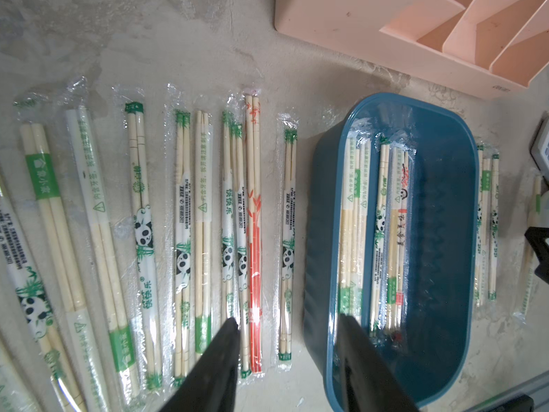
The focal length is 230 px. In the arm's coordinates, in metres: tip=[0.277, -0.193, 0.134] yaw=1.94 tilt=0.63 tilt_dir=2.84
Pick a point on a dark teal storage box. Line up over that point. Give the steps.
Dark teal storage box: at (425, 363)
Where the gripper would land: (239, 264)
Offset right in the image ≈ 0.181 m
Offset up in the image ≈ -0.108 m
Image right, in the arm's axes = (cos(yaw), sin(yaw)) = (cos(1.94), sin(1.94)) = (-0.361, 0.933)
Image up, in the arm's axes = (-sin(yaw), cos(yaw)) = (-0.933, -0.361)
Move = offset right * image right + offset up * image up = 0.181 * (-0.361, 0.933) + (-0.108) * (-0.933, -0.361) = (0.035, 0.208) m
Goal = tip + move = (0.277, -0.193) + (0.035, 0.208) = (0.312, 0.015) m
Distance to move = sqrt(0.035^2 + 0.208^2) = 0.211 m
Lined up before moving (within 0.02 m)? 0.211 >= 0.02, so no
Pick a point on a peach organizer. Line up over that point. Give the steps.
Peach organizer: at (474, 42)
Where the gripper would land: (239, 264)
Offset right in the image ≈ 0.260 m
Offset up in the image ≈ 0.216 m
Image right, in the arm's axes = (cos(yaw), sin(yaw)) = (cos(1.94), sin(1.94)) = (-0.361, 0.933)
Image up, in the arm's axes = (-sin(yaw), cos(yaw)) = (-0.933, -0.361)
Move = offset right * image right + offset up * image up = 0.260 * (-0.361, 0.933) + 0.216 * (-0.933, -0.361) = (-0.295, 0.165) m
Goal = tip + move = (0.277, -0.193) + (-0.295, 0.165) = (-0.018, -0.028) m
Distance to move = sqrt((-0.295)^2 + 0.165^2) = 0.338 m
Lined up before moving (within 0.02 m)? 0.338 >= 0.02, so no
